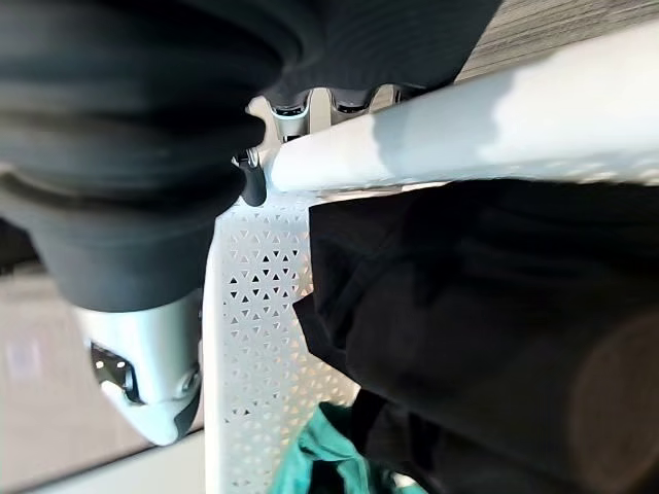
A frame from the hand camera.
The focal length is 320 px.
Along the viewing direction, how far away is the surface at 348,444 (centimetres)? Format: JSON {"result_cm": 24.8}
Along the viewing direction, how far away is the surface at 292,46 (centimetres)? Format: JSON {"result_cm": 5.8}
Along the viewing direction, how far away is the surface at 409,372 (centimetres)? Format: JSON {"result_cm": 13.6}
